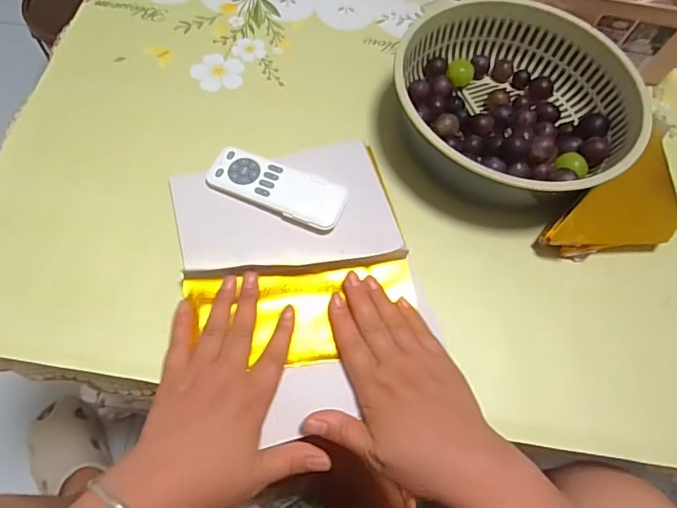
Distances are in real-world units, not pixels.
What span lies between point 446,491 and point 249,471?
0.128m

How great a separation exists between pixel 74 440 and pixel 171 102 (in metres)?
0.579

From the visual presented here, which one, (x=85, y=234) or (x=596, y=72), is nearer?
(x=85, y=234)

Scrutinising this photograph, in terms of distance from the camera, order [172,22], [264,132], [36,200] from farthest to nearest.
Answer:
[172,22], [264,132], [36,200]

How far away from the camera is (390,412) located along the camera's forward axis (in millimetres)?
361

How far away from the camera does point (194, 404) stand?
35.1 centimetres

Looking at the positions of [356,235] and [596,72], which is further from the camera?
[596,72]

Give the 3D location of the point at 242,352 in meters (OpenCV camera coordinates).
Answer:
(-0.073, 0.073, 0.379)

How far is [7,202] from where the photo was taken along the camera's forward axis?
0.410 metres

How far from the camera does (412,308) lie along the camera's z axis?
416 mm

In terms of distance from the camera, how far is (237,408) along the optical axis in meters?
0.356

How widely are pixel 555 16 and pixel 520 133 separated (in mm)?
126

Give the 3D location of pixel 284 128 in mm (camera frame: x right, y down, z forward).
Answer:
(-56, -129, 500)

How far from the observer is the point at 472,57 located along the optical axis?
541 mm

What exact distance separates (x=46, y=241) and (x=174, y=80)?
210 mm

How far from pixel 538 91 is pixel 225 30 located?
351 millimetres

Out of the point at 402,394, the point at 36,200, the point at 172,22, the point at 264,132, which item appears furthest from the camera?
the point at 172,22

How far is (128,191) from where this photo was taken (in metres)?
0.446

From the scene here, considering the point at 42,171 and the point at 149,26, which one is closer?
the point at 42,171

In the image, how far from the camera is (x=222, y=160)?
455 mm

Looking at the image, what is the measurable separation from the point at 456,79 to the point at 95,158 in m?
0.371

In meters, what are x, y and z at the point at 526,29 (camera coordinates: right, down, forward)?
(0.197, -0.237, 0.519)

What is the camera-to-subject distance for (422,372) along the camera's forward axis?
0.373 meters
